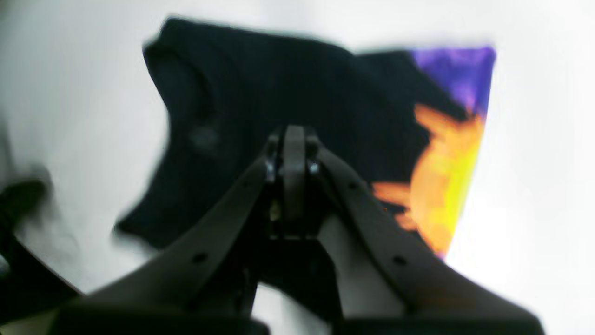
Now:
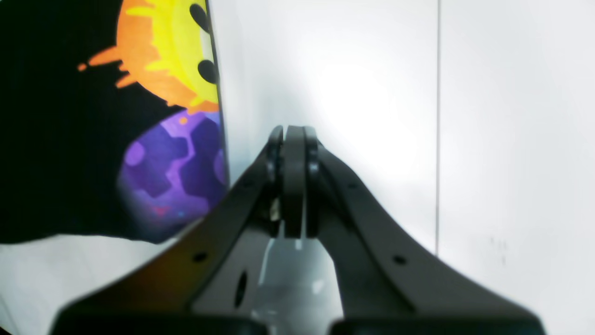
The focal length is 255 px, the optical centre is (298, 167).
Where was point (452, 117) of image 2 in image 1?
out of view
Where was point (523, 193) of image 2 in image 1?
out of view
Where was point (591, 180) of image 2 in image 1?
out of view
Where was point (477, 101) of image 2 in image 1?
out of view
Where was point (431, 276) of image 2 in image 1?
on the gripper
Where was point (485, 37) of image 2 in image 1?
out of view
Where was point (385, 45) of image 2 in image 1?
out of view
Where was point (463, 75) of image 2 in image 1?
out of view
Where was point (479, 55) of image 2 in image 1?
out of view
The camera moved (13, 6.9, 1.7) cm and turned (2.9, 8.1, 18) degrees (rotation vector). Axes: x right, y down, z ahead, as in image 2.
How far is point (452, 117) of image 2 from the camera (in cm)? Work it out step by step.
In image 1: out of view, so can't triangulate
Estimated depth ~ 15.4 cm
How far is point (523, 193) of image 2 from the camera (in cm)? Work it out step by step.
In image 1: out of view, so can't triangulate
Estimated depth ~ 15.2 cm
